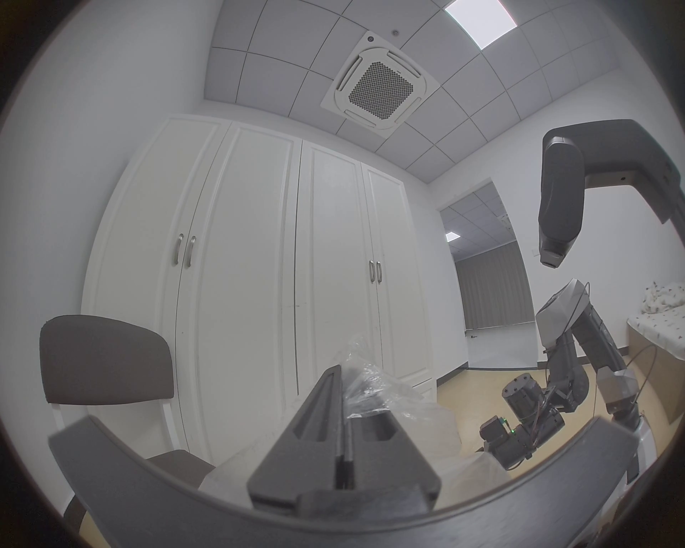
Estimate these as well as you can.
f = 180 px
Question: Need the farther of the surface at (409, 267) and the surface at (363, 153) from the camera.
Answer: the surface at (363, 153)

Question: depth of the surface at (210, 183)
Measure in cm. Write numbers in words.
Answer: fifty-nine centimetres

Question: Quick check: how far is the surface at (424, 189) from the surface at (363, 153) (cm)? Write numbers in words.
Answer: one hundred twenty-one centimetres

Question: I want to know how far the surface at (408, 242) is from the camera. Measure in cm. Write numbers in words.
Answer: one hundred nine centimetres

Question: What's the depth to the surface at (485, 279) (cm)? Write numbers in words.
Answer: five hundred fifty-five centimetres

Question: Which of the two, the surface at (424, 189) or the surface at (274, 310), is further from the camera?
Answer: the surface at (424, 189)

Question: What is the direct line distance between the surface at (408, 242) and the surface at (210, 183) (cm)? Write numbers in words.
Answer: one hundred seven centimetres

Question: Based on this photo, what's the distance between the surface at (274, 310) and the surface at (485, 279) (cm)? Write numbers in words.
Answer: seven hundred twenty-six centimetres

